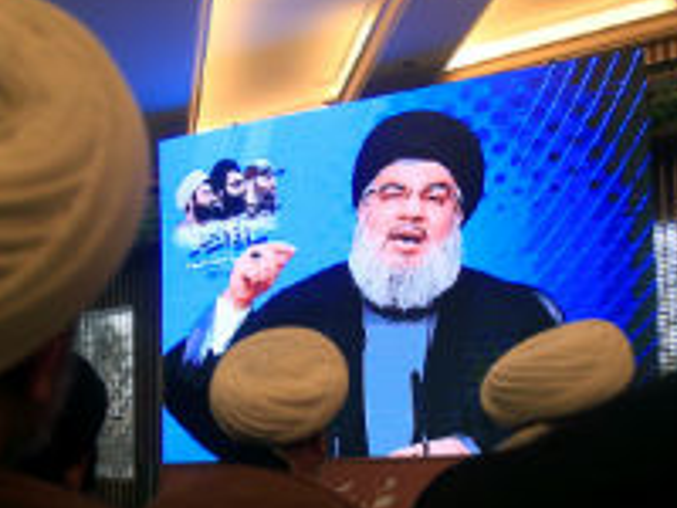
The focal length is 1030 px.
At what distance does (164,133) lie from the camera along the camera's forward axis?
29.2 feet

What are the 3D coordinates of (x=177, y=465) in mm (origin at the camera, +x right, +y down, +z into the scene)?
(-987, 1322, 6723)

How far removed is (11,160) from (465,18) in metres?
5.68

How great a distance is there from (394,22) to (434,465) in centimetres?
274

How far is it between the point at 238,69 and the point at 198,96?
0.37m

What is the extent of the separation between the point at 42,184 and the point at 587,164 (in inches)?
195

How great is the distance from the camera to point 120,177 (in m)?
1.07

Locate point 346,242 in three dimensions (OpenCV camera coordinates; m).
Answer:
(0.07, -0.08, 6.56)

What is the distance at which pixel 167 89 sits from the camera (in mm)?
7957

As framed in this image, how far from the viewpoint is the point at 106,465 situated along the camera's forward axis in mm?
11344

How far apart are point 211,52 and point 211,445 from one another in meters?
2.83

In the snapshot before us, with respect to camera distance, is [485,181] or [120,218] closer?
[120,218]

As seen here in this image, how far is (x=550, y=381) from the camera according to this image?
3.73 metres

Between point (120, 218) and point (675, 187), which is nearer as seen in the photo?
point (120, 218)

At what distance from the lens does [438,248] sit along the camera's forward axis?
242 inches

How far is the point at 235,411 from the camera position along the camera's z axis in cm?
276

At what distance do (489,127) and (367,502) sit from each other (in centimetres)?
225

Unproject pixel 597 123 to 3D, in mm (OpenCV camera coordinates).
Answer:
(1454, -730, 5611)

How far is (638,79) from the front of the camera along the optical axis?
5.55 metres

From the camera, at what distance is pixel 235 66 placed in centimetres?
783
